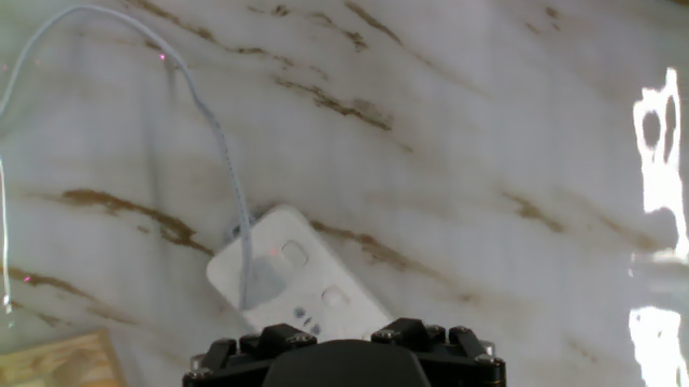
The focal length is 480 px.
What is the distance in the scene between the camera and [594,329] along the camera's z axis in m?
0.384

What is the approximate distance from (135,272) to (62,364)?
82 mm

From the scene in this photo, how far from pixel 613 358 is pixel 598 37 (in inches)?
9.78

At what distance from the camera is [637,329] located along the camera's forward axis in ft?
1.267

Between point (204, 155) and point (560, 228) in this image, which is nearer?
point (204, 155)

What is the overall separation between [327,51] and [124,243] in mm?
199

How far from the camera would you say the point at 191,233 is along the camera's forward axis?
1.150ft

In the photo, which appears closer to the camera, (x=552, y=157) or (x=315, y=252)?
(x=315, y=252)

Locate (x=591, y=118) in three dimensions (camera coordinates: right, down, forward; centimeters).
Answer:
(17.8, -6.0, 35.9)

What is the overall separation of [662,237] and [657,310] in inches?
2.33

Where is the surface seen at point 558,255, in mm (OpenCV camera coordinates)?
(160, 42, 373)

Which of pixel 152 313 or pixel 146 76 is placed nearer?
pixel 146 76

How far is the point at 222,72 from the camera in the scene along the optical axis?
33.7 centimetres

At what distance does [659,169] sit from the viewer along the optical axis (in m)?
0.368

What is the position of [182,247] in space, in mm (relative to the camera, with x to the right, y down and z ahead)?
(-120, 34, 352)

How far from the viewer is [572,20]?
34.7 centimetres

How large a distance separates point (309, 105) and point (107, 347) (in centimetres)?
22.6

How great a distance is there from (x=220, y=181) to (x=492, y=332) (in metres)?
0.236

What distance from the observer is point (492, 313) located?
1.233ft

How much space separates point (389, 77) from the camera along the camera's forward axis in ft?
1.132

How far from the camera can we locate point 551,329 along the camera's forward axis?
15.01 inches
